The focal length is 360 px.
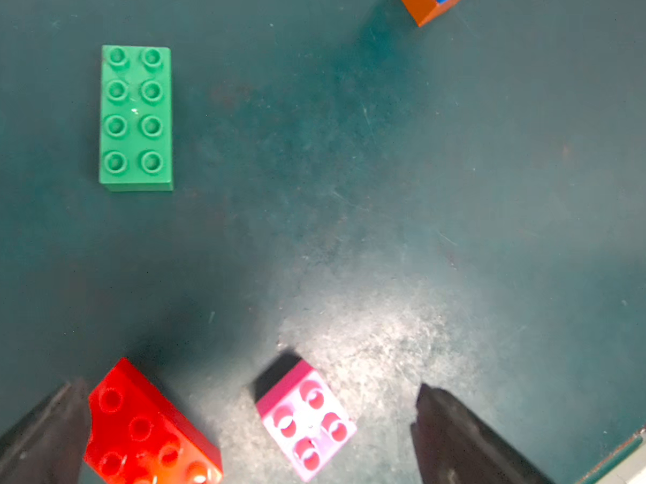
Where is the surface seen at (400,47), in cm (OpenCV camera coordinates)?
(4.4, -10.8, 21.5)

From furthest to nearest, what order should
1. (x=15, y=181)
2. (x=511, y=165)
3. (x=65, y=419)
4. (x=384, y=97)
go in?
(x=511, y=165) > (x=384, y=97) > (x=15, y=181) > (x=65, y=419)

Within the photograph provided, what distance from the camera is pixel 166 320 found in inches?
6.44

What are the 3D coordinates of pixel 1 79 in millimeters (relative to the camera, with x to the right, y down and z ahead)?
(-157, -74, 144)

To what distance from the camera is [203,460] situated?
0.148 m

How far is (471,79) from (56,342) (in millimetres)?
260

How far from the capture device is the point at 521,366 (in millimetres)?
222

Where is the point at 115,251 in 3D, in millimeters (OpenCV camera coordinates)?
(-99, 5, 158)

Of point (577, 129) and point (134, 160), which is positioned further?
point (577, 129)

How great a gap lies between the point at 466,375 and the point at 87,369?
0.618 feet

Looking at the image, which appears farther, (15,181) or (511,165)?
(511,165)

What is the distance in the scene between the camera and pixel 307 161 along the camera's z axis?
19.2cm

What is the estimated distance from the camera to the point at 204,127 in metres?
0.175

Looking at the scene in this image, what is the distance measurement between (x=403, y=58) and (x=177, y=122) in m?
0.136

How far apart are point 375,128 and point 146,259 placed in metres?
0.139

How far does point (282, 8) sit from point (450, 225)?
148 millimetres

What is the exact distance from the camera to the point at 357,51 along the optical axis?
0.206 meters

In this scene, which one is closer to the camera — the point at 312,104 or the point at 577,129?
the point at 312,104

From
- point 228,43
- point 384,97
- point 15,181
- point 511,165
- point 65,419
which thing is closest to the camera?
point 65,419

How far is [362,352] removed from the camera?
0.636 feet

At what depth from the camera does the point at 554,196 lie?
23.9 cm

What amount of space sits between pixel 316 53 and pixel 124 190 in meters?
0.126

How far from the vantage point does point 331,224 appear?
0.193 m
